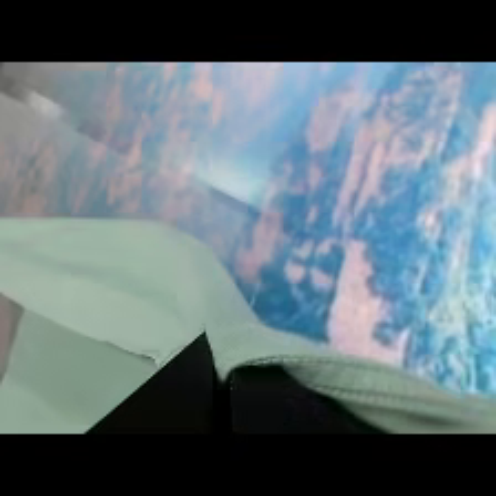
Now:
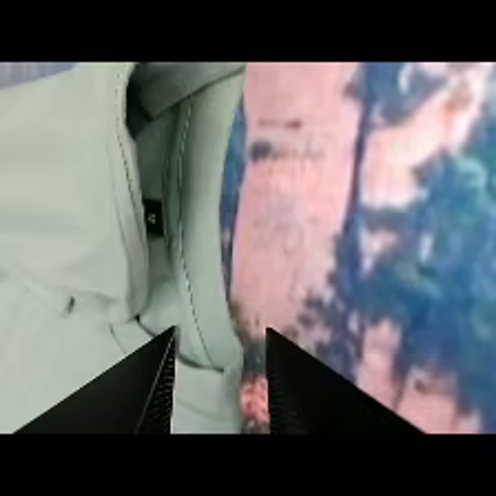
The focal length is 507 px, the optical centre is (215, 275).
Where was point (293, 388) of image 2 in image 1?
on the gripper
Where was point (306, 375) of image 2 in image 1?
on the gripper
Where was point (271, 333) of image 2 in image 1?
on the gripper
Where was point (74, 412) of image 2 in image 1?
on the gripper
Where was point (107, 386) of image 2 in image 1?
on the gripper
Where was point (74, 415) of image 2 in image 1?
on the gripper
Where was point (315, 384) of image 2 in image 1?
on the gripper
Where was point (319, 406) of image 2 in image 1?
on the gripper
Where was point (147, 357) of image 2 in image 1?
on the gripper
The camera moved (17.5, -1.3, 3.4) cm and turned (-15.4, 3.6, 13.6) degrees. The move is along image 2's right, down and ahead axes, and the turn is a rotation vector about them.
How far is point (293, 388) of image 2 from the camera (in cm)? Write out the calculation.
In image 1: it moves with the camera, so can't triangulate
Depth by eye: about 15.2 cm
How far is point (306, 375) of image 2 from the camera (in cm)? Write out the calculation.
In image 1: it moves with the camera, so can't triangulate
Depth by eye: about 15.3 cm
